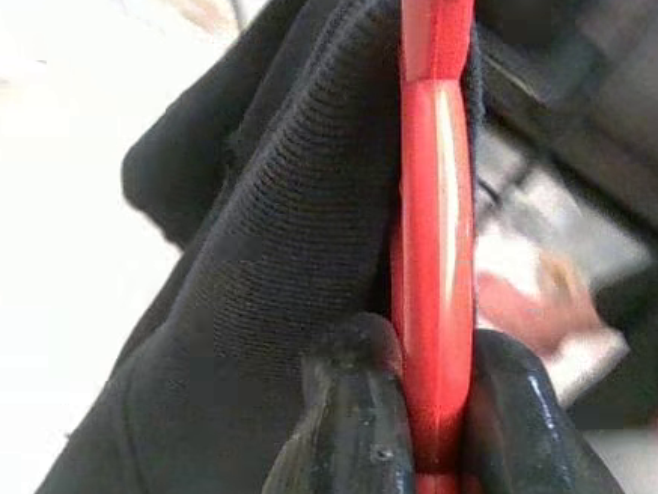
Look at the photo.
larger camera distance point 348,128 or point 414,408: Point 348,128.
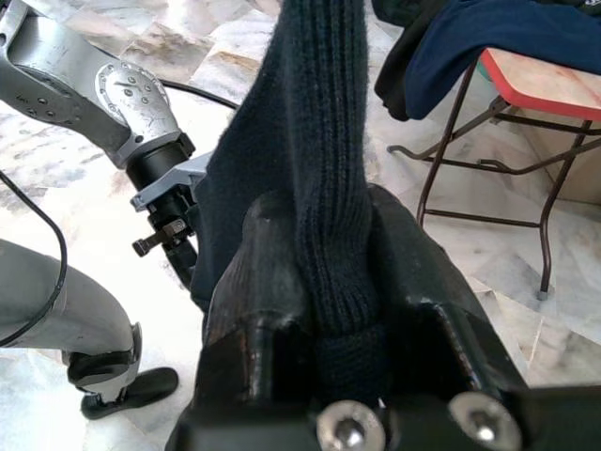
larger camera distance point 248,405 or point 61,268: Point 61,268.
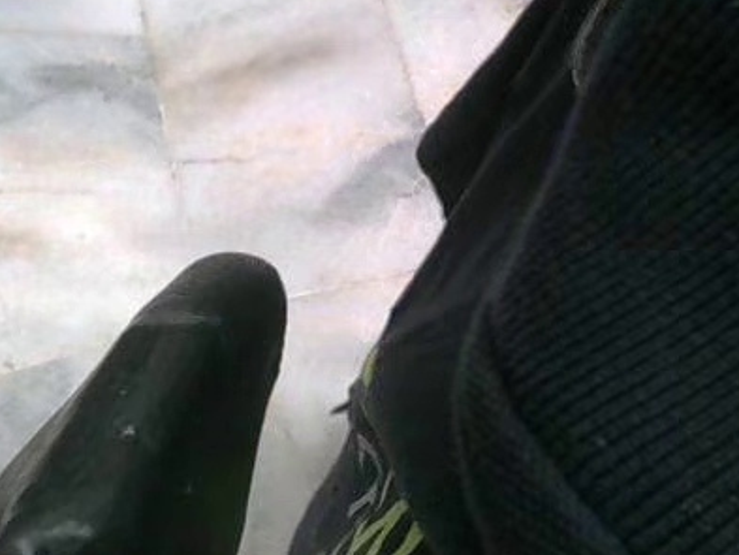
larger camera distance point 78,527 or point 429,46: Point 429,46.
